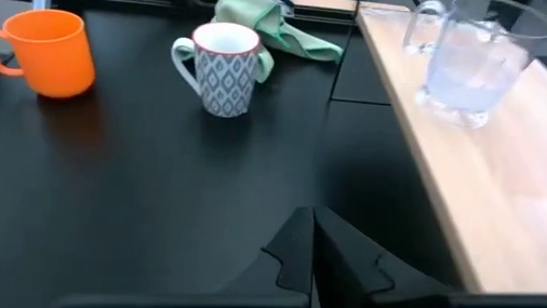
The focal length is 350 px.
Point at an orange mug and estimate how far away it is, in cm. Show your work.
Pixel: (42, 32)
Edges: (27, 11), (45, 95)
Size in pixels = sqrt((45 - 27)^2 + (95 - 11)^2) = 86 px
Physical size: about 10.9 cm
Distance from the camera = focal length * physical size / size in pixels = 350 * 10.9 / 86 = 44.4 cm
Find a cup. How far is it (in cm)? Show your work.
Pixel: (223, 44)
Edges: (207, 111), (217, 23)
Size in pixels = sqrt((217 - 207)^2 + (111 - 23)^2) = 89 px
Physical size: about 11.7 cm
Distance from the camera = focal length * physical size / size in pixels = 350 * 11.7 / 89 = 46.0 cm
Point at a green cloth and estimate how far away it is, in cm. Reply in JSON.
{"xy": [244, 8], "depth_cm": 57.4}
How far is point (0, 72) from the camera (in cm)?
45.7
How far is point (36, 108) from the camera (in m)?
0.459
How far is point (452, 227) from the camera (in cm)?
22.2
